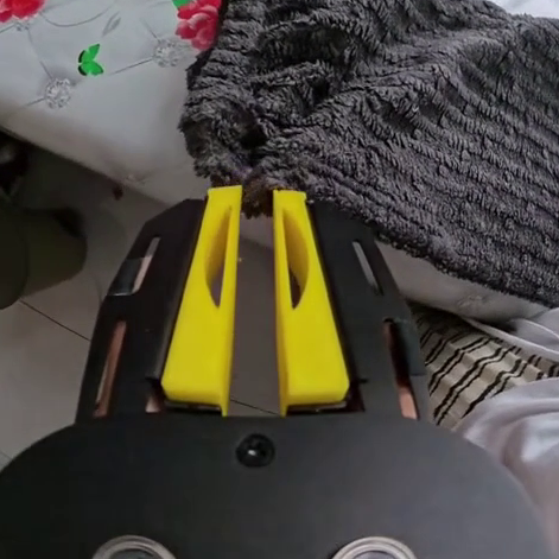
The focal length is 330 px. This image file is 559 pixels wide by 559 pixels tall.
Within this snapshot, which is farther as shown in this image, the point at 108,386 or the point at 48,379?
the point at 48,379

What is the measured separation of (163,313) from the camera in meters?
0.08

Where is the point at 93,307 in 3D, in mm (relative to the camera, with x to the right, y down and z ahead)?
(-554, 109, 924)

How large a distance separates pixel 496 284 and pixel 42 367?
1.21 meters

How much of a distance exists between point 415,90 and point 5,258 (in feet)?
2.61

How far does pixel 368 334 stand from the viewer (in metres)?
0.08

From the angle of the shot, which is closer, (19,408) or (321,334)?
(321,334)

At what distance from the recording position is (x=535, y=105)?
225 millimetres

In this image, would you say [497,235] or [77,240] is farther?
[77,240]

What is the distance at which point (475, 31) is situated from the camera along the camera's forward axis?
7.92 inches

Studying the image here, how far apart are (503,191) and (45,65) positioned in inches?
15.98

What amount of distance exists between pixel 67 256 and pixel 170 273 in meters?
0.86

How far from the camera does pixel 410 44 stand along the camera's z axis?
200 mm

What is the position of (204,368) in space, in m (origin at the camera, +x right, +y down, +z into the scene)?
(-0.016, 0.019, 0.071)

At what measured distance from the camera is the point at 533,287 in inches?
9.55

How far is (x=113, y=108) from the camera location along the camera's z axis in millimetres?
217

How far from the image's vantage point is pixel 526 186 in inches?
9.25

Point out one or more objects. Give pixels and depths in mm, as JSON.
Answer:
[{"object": "gray pants", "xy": [424, 134], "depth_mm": 207}]
